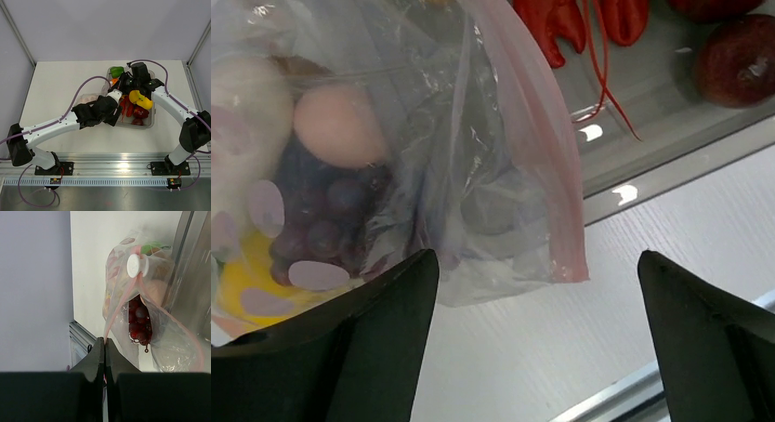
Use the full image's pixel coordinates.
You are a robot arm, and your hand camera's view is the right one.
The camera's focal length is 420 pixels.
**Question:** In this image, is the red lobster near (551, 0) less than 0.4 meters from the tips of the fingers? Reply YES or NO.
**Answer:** YES.

